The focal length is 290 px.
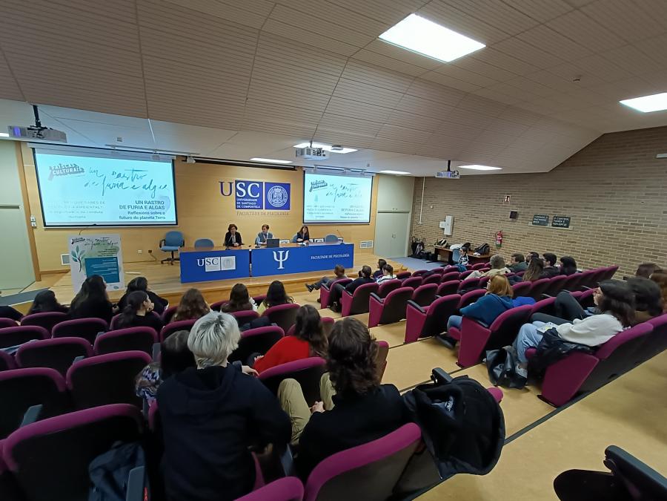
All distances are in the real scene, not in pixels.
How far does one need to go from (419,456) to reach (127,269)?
809cm

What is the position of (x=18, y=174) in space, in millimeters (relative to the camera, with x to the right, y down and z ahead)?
(-6841, -1644, 6258)

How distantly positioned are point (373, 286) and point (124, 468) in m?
3.75

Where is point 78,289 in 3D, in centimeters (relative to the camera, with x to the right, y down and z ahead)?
(-447, 69, 504)

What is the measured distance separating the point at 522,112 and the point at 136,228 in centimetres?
899

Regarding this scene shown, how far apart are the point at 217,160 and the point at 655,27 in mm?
8209

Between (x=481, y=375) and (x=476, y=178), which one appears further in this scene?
(x=476, y=178)

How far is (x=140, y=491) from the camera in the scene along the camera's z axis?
104 cm

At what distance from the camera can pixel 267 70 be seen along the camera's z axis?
3320 millimetres

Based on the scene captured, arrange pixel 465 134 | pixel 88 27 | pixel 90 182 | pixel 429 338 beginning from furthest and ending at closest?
pixel 90 182, pixel 465 134, pixel 429 338, pixel 88 27

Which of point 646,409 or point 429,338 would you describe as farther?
point 429,338

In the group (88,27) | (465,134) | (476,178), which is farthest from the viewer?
(476,178)

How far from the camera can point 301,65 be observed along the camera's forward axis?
131 inches

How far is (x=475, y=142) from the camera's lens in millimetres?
5723

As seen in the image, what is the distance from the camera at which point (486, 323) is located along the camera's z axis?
287 centimetres

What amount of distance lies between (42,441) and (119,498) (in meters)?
0.42

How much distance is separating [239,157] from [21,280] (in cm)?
555

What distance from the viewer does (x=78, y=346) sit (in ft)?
7.52

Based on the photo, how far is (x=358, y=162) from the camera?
8023mm

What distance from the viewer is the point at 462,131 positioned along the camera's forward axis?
17.1 feet

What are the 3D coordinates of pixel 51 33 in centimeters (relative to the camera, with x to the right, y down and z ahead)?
(-252, -194, 258)

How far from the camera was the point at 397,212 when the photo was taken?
11695 mm

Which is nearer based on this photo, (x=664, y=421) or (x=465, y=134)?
(x=664, y=421)
